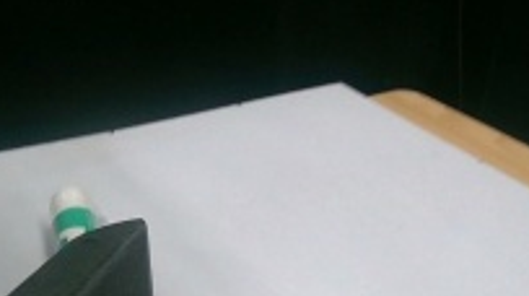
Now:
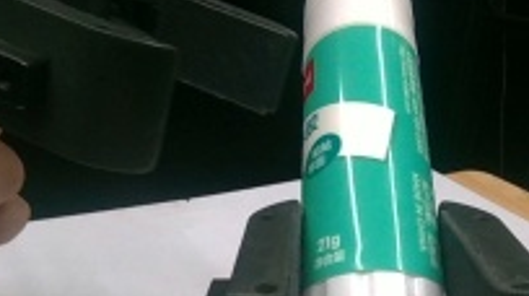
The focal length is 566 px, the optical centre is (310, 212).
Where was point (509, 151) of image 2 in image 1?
[468, 69]
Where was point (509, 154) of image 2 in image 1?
[468, 72]
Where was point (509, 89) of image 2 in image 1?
[466, 5]
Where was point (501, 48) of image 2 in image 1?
out of view
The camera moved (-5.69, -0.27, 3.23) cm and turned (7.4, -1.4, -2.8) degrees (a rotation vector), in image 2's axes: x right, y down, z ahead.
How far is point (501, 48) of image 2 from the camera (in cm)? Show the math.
Same point in image 1: out of view, so can't triangulate
Depth by eye ≈ 137.9 cm
